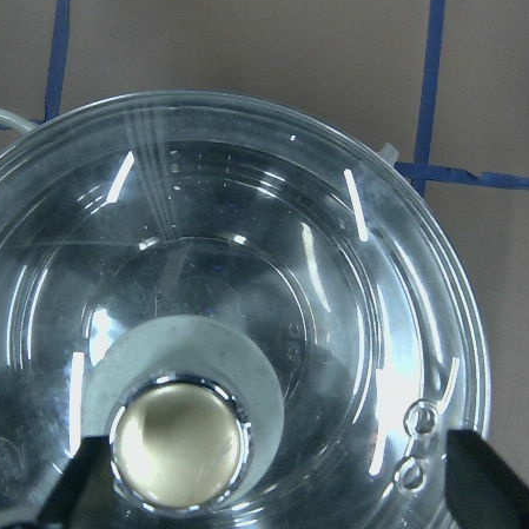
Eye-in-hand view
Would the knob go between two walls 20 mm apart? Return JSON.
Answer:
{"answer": false}
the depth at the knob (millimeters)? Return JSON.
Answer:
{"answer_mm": 161}
